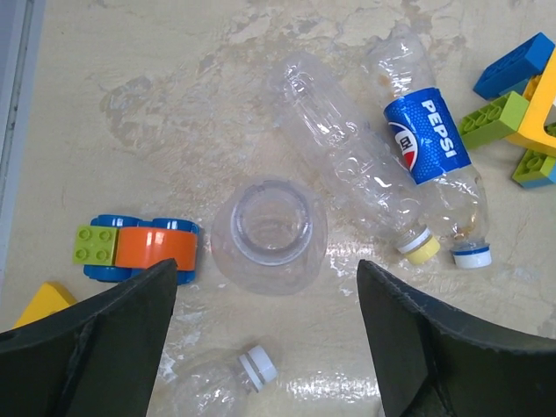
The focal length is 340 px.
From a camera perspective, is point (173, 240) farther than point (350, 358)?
No

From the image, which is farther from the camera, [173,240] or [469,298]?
[469,298]

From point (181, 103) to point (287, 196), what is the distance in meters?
0.143

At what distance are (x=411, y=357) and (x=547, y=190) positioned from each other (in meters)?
0.355

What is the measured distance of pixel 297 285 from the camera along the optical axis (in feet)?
1.034

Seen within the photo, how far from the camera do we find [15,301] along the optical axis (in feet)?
1.004

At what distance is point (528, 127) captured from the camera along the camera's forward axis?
285 millimetres

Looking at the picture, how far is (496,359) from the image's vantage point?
0.051 metres

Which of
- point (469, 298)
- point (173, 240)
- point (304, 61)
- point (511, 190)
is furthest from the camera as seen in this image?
point (511, 190)

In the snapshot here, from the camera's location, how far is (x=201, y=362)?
29.6cm

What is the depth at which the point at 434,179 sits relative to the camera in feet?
0.944

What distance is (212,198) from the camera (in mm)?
328

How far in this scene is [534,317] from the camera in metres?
0.316

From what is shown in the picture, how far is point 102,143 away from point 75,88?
6.7 centimetres

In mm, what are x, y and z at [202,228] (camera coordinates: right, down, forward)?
(-71, 19, 323)

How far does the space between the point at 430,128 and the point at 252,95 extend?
174mm

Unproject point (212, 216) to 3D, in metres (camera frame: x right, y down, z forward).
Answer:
(-0.062, 0.008, 0.325)

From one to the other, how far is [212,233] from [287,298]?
0.301 ft

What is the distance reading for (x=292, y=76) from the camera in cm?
28.7

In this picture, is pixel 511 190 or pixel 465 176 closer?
pixel 465 176

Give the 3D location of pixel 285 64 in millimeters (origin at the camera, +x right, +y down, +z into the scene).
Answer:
(6, -123, 291)

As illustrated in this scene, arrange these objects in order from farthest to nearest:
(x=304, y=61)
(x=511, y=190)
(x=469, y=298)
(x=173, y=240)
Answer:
(x=511, y=190), (x=469, y=298), (x=304, y=61), (x=173, y=240)

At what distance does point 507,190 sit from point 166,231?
32.8 cm
